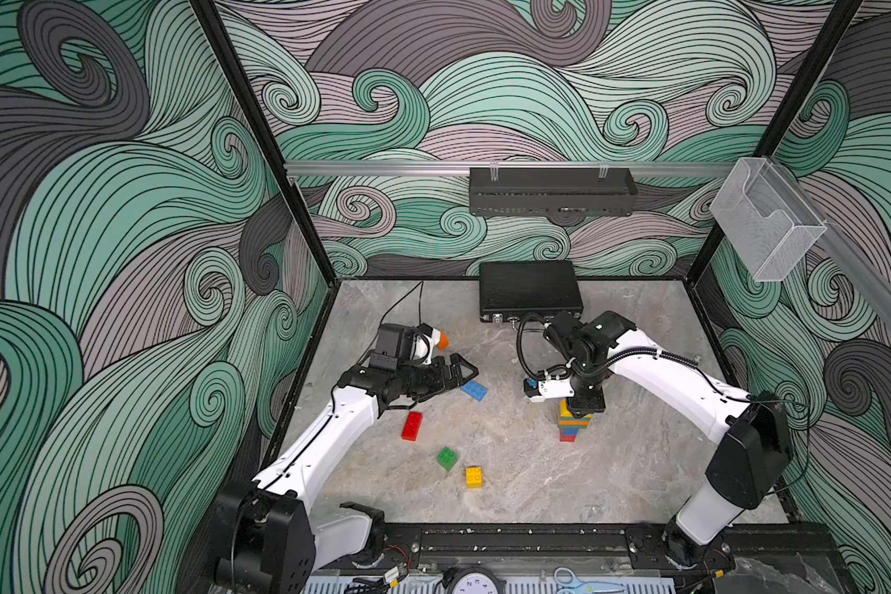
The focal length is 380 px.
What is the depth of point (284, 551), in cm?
39.1
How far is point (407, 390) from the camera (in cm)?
69.2
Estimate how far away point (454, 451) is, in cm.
87.6
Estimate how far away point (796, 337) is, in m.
0.86
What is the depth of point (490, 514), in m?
0.80
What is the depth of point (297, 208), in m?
1.05
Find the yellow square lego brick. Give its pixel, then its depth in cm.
(473, 476), 80.7 cm
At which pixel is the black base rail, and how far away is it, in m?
(591, 537), 0.769 m
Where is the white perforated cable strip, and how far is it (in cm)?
(534, 589), 71.1 cm
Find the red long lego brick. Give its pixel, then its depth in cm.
(414, 420), 90.9 cm
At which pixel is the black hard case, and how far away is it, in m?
(506, 290), 1.134 m
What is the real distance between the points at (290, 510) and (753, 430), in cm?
56.0
